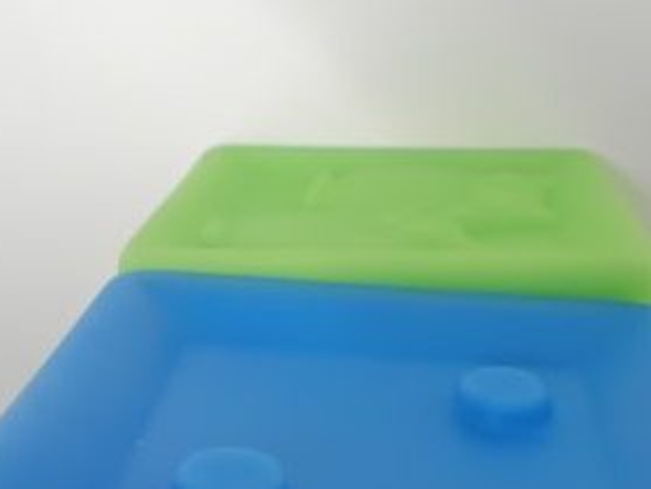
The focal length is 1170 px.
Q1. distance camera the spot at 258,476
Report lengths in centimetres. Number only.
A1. 7.8

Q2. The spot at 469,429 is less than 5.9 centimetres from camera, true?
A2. no

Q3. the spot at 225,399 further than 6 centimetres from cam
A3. yes

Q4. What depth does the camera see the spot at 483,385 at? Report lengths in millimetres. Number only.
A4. 93

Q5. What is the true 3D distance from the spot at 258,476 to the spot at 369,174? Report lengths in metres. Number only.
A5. 0.077

